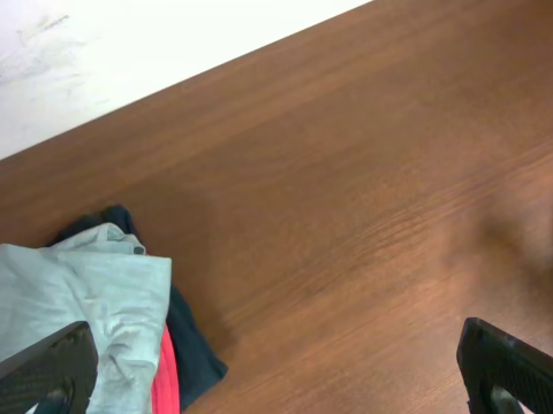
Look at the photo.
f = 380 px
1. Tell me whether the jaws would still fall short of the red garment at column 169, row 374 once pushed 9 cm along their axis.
yes
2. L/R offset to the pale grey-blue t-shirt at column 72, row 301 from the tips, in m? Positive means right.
-0.204
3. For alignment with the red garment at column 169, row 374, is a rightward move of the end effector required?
no
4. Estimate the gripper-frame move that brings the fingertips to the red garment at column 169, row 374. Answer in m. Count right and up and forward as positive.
(-0.115, -0.257, 0.203)
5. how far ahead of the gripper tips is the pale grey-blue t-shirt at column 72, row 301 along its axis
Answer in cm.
21.5
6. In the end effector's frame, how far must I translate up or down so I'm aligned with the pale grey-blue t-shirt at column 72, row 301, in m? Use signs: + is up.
-0.171
